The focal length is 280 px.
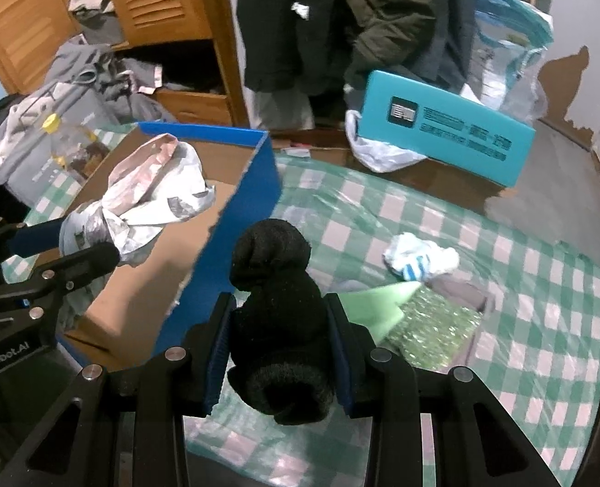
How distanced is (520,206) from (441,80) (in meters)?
0.688

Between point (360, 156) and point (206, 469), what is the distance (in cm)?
55.4

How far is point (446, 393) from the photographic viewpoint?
66 mm

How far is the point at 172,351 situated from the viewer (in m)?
0.075

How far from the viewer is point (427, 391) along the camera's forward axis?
0.225ft

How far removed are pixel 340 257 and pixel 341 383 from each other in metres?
0.266

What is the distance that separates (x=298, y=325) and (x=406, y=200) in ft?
1.054

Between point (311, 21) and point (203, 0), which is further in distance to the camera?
point (203, 0)

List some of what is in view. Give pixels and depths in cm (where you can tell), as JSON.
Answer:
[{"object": "rolled black knitted sock", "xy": [277, 301], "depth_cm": 10.3}, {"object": "box", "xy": [226, 228], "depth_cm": 25.6}, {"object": "glittery green pouch", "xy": [437, 333], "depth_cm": 24.0}, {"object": "white-and-blue sock", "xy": [421, 258], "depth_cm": 29.5}, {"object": "green-checked table", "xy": [520, 347]}, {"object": "teal carton", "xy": [446, 127], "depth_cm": 43.1}]

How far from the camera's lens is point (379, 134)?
0.490 meters

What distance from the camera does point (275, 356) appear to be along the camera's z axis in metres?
0.089

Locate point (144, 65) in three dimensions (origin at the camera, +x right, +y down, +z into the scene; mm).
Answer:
(-574, -670, 787)

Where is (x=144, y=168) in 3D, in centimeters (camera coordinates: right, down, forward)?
(-8.3, -4.0, 13.2)

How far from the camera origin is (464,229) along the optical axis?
1.130 ft

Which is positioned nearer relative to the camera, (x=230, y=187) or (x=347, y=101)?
(x=230, y=187)

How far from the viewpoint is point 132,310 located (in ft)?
1.043

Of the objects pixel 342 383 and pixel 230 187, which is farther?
pixel 230 187

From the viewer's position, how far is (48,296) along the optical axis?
85mm
